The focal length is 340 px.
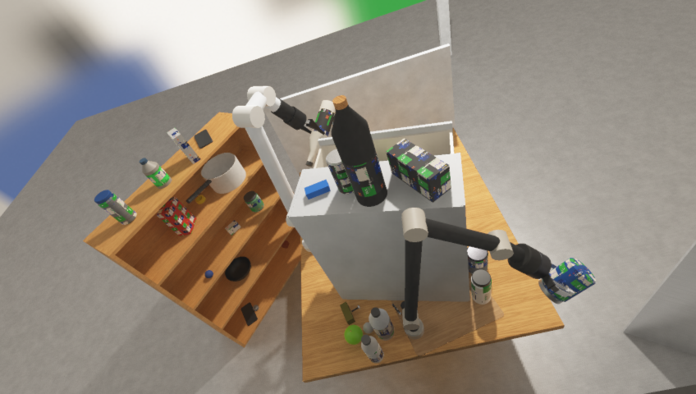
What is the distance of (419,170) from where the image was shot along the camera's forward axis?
83.8 centimetres

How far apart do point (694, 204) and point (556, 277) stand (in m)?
1.679

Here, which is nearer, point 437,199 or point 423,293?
point 437,199

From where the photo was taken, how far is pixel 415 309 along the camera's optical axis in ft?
3.440

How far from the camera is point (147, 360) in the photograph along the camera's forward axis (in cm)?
220.5

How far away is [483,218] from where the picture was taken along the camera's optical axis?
56.52 inches

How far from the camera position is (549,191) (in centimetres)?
219.7

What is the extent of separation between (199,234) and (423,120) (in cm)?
127.7

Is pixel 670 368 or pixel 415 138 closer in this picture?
pixel 415 138

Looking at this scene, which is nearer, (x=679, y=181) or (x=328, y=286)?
(x=328, y=286)

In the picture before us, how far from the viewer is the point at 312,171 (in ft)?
3.565

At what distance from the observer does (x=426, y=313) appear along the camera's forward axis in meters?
1.241

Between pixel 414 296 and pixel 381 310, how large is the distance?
0.210 m

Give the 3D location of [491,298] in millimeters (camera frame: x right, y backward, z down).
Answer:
(510, -1212, 361)

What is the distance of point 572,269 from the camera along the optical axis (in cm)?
89.0

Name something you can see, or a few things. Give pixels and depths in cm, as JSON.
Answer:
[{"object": "box", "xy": [419, 169], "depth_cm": 84.0}, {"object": "bottle", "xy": [382, 323], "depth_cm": 113.0}, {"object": "block", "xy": [347, 313], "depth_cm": 129.3}]

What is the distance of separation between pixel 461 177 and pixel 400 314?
61.4 cm

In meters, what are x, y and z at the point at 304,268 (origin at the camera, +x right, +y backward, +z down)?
(-0.197, -1.524, 0.321)
